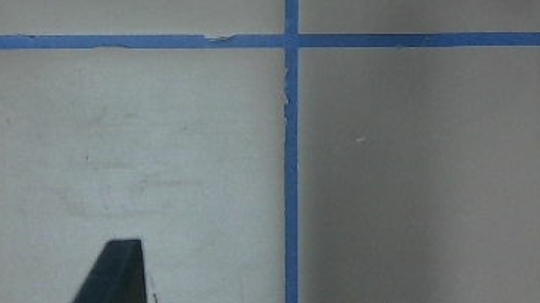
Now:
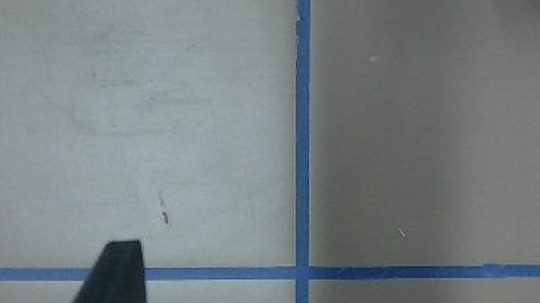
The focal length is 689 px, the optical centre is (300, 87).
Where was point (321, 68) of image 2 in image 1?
[309, 150]
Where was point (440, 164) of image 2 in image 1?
[426, 243]
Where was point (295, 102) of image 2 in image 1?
[283, 183]
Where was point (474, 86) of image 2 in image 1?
[457, 166]
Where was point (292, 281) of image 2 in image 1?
out of view
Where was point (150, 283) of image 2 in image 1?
out of view
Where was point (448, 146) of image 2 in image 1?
[433, 225]
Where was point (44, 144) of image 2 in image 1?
[37, 226]
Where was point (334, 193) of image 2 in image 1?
[323, 273]
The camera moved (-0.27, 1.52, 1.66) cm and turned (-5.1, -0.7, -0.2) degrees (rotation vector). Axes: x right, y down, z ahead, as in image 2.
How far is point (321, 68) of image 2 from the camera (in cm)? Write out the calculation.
In image 1: (309, 150)
Lens distortion: small
Without the rotation = (309, 150) rotated by (5.1, 0.7, 0.2) degrees = (317, 89)
Parallax in y = 89 - 68 = 21 px
Pixels from centre = 89 - 87 = 2 px
Depth = (focal length · move down - pixels from centre · move ahead) / parallax = (689 · 1.52 - 2 · 1.66) / 21 = (1047.28 - 3.32) / 21 = 1043.96 / 21 = 49.7 cm
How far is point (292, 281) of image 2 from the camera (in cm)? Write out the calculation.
In image 1: out of view, so can't triangulate
Estimated depth ≈ 52.3 cm
